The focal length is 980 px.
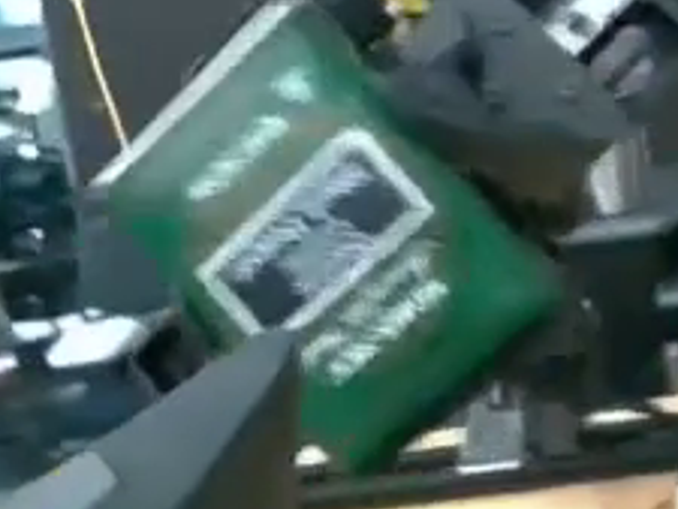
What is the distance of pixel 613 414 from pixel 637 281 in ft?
0.856

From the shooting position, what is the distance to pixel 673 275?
3.615 feet

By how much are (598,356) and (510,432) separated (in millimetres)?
114

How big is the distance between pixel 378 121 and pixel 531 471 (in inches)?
22.97

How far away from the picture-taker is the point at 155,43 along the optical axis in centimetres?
347.1

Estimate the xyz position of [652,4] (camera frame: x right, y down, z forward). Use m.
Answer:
(0.084, -0.067, 0.256)

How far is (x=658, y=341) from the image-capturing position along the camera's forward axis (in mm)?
1071

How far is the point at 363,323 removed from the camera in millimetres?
246

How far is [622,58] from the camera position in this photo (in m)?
0.262

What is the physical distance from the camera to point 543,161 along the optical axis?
235 millimetres

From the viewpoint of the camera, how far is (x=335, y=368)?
0.246 metres

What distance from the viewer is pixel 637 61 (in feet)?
0.862

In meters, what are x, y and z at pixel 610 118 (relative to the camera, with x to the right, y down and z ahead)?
(0.069, -0.035, 0.244)

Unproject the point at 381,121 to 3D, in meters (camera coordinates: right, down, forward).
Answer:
(0.011, -0.034, 0.247)

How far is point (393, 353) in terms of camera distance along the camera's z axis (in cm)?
24.6

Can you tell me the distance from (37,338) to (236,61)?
2.304m

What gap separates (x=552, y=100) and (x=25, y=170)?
3630 mm
